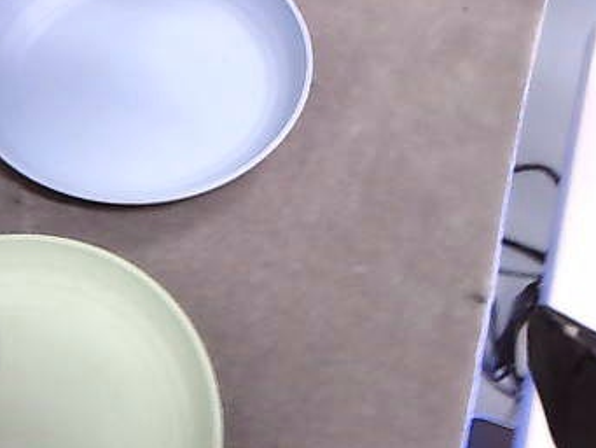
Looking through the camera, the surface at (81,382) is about 14.8 inches away.
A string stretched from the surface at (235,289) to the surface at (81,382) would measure 3.5 inches.
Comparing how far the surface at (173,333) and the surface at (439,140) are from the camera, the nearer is the surface at (173,333).
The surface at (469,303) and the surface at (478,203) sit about 2.4 inches from each other.
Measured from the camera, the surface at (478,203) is 17.5 inches away.
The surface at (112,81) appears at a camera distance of 18.2 inches.
